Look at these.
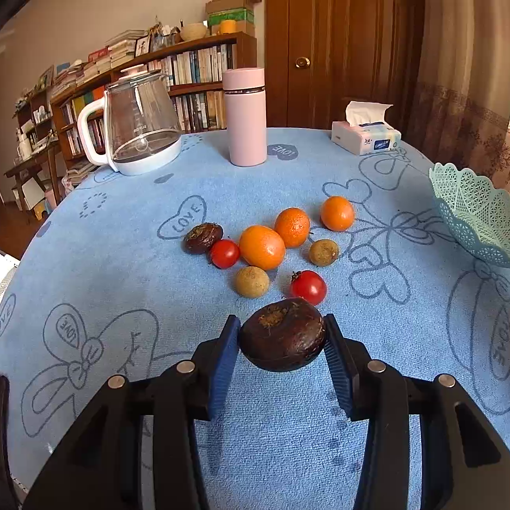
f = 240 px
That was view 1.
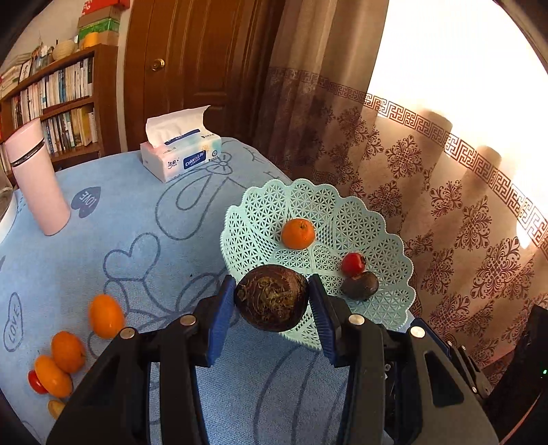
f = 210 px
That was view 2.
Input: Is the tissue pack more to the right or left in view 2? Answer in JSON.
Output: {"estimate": "left"}
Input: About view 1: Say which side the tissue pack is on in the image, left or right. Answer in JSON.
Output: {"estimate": "right"}
